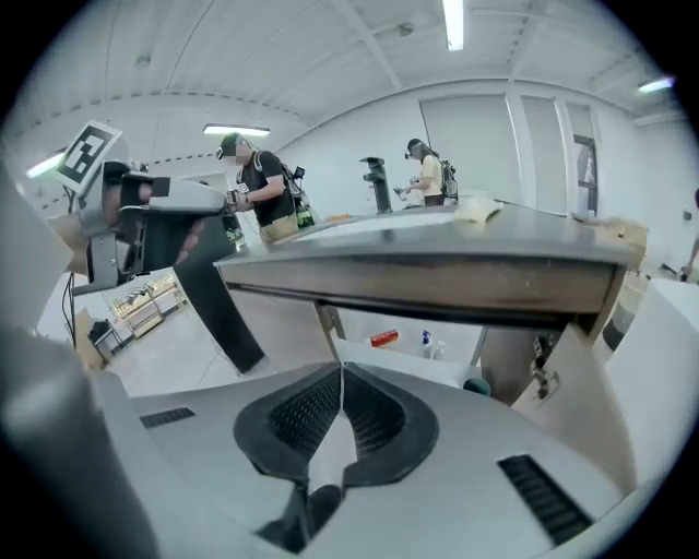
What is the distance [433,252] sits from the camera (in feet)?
0.405

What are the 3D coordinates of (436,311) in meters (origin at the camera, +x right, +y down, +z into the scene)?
(0.090, 0.030, 0.153)

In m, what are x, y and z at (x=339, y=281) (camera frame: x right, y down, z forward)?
(-0.009, 0.000, 0.199)

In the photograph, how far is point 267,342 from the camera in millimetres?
466

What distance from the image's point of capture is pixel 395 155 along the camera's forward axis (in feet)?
7.997

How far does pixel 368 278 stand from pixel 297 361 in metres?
0.373

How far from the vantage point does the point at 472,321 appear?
0.455 feet

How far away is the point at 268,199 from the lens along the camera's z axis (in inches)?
42.64

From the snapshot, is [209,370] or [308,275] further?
[209,370]

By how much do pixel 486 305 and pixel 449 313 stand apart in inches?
1.42

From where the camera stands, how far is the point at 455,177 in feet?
7.310

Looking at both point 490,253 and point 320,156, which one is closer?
point 490,253

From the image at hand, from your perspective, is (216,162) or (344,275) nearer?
(344,275)

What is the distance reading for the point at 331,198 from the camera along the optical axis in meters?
3.306

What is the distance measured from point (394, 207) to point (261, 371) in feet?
10.190

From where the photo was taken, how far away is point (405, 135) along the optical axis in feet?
7.255

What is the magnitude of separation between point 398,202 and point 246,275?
307.7 centimetres

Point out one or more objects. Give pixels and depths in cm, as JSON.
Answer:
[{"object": "open cabinet", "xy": [377, 319], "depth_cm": 122.2}, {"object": "dark round cup", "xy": [476, 385], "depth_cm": 33.7}, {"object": "red tube", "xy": [386, 339], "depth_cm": 95.4}]
